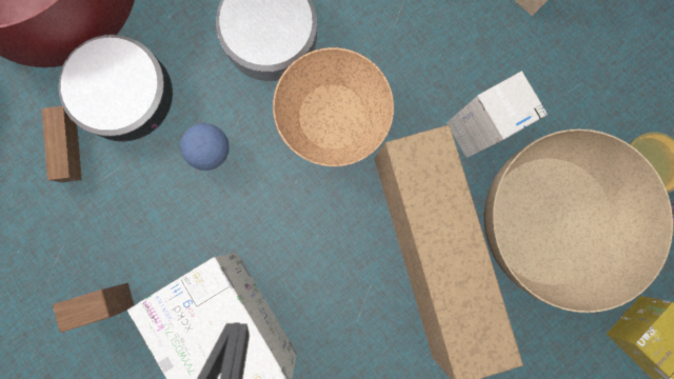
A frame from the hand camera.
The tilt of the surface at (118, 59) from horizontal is 0°.
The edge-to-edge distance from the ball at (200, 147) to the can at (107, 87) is 1.1 in.
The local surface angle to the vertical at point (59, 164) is 90°.
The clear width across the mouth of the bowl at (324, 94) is 3.8 in.
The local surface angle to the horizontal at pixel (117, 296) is 90°.
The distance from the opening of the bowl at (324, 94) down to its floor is 1.4 in.
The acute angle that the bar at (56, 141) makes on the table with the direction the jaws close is 85°.
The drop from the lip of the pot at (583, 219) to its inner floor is 2.1 in.
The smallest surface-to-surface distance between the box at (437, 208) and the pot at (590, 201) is 0.6 in.
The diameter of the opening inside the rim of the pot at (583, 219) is 5.5 in.
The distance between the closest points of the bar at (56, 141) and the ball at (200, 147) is 3.7 in.
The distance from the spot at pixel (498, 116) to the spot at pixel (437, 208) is 3.1 in.
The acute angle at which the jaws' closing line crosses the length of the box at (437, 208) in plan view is 76°.
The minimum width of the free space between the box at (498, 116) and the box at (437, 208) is 1.0 in.
